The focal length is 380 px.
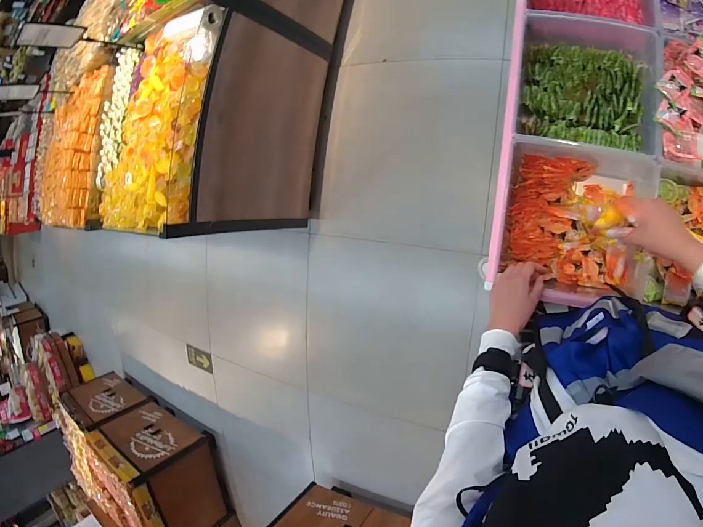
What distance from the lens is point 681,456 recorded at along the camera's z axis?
120 mm

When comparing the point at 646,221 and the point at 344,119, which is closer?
the point at 646,221

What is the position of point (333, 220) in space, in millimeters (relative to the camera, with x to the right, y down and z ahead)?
(-85, -192, 1696)

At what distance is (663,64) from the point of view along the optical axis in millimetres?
408

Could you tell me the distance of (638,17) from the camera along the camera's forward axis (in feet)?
1.52

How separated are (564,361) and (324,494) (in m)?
1.80

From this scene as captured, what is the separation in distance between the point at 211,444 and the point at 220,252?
4.497 ft

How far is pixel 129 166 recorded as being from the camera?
1268 millimetres

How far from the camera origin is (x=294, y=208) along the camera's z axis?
1554 millimetres

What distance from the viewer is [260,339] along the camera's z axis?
77.98 inches

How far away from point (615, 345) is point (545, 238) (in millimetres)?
337

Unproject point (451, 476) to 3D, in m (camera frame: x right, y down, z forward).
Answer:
(0.098, 0.229, 0.351)

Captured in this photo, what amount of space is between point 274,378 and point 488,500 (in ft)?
6.01

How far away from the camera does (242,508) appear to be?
2.34 m

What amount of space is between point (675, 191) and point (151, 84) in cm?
159.5

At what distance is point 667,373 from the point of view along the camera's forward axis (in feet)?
0.61

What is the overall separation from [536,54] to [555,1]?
14.7 cm

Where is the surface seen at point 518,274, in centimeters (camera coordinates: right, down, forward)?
(25.3, 1.4, 53.7)

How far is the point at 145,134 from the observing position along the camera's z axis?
1202 mm
